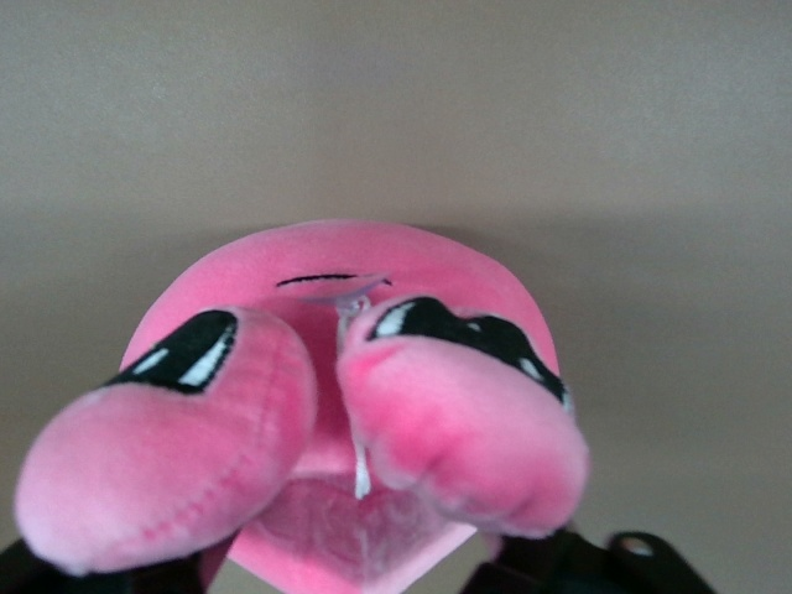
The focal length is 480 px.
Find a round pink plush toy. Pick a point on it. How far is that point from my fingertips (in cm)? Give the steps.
Where the fingertips would meet: at (367, 473), depth ≈ 16.4 cm
Round pink plush toy: at (402, 390), depth ≈ 8.3 cm
Forward = object depth - fingertip depth = 8.3 - 16.4 = -8.1 cm
Right of the fingertips ≈ 1.1 cm
Down from the fingertips ≈ -4.4 cm
Straight-line distance = √(forward² + right² + down²) = √((-8.1)² + 1.1² + (-4.4)²) = 9.3 cm
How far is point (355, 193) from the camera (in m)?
0.25
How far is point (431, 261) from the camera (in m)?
0.16
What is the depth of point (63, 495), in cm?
7.1
